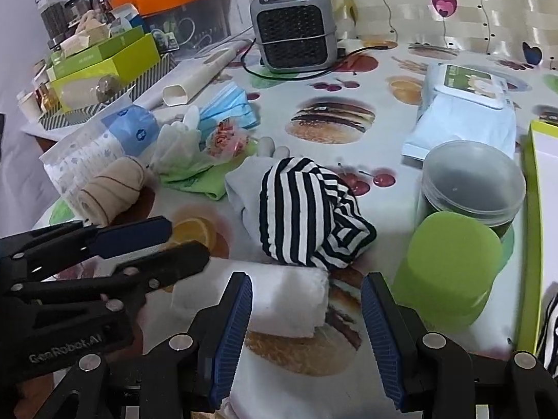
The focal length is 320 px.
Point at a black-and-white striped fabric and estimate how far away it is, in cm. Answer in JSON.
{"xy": [312, 222], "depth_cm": 19.9}
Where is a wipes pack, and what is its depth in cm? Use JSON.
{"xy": [466, 103], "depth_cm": 22.1}
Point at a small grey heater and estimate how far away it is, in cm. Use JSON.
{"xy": [293, 20], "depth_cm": 39.0}
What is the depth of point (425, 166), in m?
0.186
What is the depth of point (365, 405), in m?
0.145
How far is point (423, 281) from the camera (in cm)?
13.4
